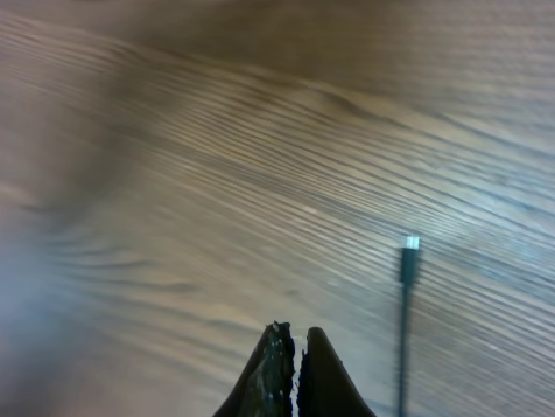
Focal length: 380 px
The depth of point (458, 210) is 21.0 cm.
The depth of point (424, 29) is 23.4 cm.
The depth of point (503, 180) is 20.2 cm.
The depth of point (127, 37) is 34.9 cm.
